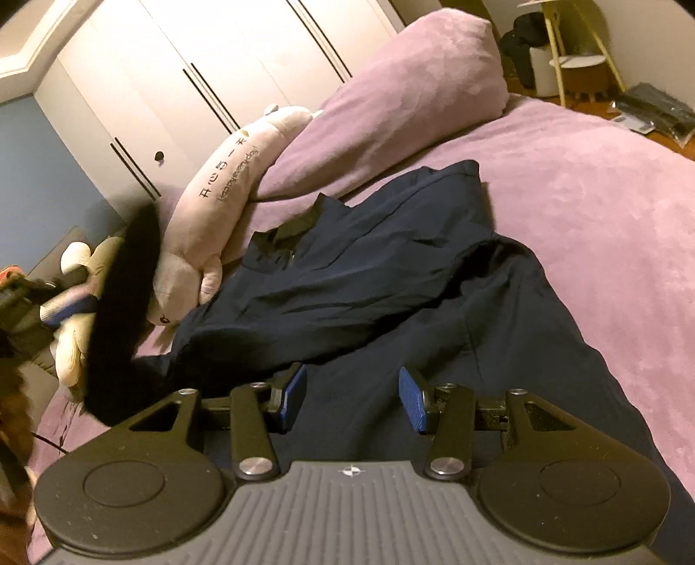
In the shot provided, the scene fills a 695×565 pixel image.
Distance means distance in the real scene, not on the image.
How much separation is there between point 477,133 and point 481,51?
0.598 feet

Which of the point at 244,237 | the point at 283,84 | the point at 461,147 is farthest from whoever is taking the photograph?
the point at 283,84

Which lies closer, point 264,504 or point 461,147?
point 264,504

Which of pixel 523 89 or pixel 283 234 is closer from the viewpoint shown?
pixel 283 234

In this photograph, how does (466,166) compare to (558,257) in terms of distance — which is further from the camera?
(466,166)

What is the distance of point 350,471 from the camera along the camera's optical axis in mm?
57

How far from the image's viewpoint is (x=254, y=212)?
0.66 meters

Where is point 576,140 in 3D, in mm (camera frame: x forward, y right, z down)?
(334, 313, -215)

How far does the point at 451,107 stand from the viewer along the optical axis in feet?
1.60

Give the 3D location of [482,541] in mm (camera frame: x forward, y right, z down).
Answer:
(36, 20, 38)

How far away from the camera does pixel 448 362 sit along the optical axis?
0.21 metres

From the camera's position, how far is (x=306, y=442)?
0.767 ft

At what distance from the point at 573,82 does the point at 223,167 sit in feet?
6.43

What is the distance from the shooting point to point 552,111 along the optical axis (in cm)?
43.3

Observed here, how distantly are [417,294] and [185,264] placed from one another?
1.805 ft

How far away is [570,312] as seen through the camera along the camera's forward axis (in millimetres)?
193

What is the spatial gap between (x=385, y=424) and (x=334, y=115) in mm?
575

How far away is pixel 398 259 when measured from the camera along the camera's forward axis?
0.32 metres

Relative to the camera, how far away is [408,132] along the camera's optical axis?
20.50 inches

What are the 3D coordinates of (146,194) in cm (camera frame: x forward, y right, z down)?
(204.4, -157.3, -76.6)

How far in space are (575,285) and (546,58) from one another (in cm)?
207.8

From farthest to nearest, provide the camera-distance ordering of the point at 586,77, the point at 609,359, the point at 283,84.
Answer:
1. the point at 283,84
2. the point at 586,77
3. the point at 609,359

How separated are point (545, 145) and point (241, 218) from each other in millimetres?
604
